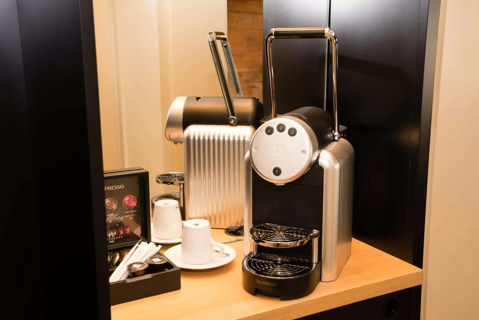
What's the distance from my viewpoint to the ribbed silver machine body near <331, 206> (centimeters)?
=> 108.7
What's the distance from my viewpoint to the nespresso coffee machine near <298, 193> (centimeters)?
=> 110.9
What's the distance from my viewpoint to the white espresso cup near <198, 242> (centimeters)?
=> 115.1
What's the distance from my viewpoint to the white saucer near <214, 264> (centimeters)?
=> 114.9
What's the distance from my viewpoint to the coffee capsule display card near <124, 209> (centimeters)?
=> 120.2
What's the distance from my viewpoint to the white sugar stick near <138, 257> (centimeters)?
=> 111.1
